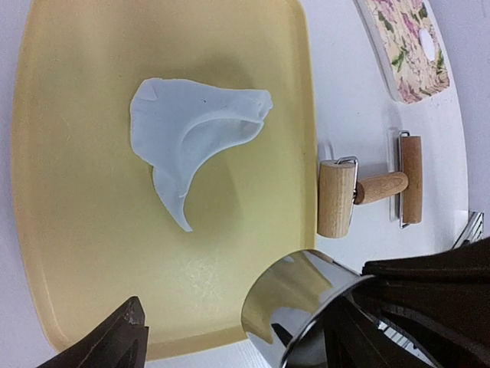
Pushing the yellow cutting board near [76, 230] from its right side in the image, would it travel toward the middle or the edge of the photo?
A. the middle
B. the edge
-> B. the edge
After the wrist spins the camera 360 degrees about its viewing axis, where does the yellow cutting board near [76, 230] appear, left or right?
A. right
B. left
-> B. left
